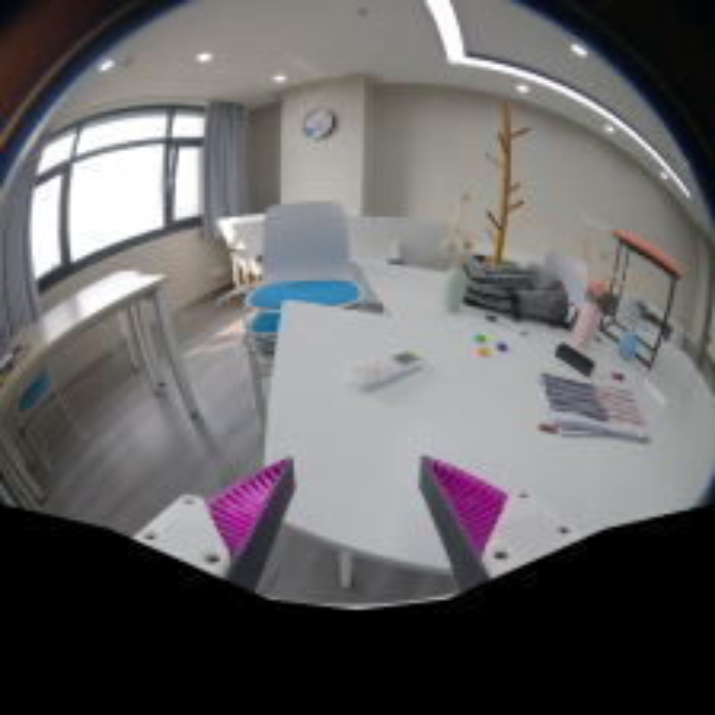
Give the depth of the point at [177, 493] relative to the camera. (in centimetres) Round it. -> Around 102 cm.
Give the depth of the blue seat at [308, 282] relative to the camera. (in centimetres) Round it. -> Around 125 cm.
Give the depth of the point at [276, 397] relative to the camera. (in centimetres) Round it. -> Around 48 cm.
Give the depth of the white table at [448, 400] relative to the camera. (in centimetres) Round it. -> Around 48 cm.
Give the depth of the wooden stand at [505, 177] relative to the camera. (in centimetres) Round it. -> Around 105 cm.
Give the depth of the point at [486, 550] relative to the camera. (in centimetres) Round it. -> Around 7 cm.
